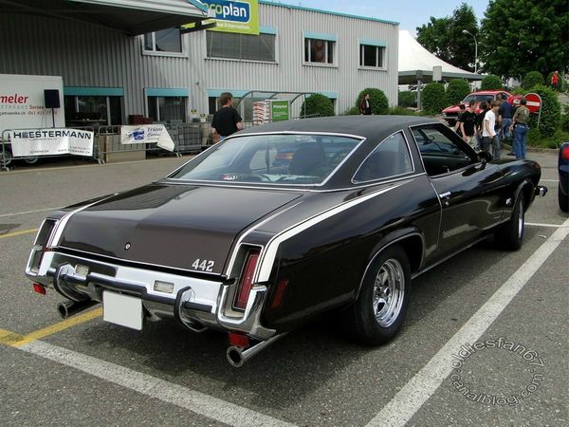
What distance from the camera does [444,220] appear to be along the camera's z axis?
4074mm

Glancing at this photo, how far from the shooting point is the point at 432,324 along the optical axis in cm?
385

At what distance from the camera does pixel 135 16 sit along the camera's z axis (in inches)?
708

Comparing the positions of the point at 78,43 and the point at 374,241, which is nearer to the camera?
the point at 374,241

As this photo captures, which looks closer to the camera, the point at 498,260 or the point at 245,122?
the point at 498,260

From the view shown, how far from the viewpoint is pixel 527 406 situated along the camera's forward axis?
279 centimetres

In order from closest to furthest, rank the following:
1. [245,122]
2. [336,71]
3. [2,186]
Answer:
[2,186] < [245,122] < [336,71]

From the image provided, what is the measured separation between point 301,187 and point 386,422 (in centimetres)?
149

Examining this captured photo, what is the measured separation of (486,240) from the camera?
604 centimetres

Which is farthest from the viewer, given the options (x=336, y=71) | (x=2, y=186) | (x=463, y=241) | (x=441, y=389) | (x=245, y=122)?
(x=336, y=71)

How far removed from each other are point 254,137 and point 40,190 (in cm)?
817

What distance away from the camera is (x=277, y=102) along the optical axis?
2155 centimetres

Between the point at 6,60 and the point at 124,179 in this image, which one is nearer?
the point at 124,179

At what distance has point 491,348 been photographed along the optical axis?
3.46 metres

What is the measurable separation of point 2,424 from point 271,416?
1.33 meters

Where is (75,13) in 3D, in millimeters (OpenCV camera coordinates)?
(-6975, -6659, 18203)

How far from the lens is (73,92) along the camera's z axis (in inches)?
749

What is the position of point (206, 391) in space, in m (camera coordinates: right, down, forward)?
(-0.43, 0.98, 3.00)

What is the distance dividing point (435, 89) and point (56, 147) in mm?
22630

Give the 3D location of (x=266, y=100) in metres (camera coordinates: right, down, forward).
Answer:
(-0.70, -4.54, 21.84)

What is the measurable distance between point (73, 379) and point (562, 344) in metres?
3.02

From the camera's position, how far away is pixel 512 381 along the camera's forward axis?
303 cm

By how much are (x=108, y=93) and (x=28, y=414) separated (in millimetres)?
18681
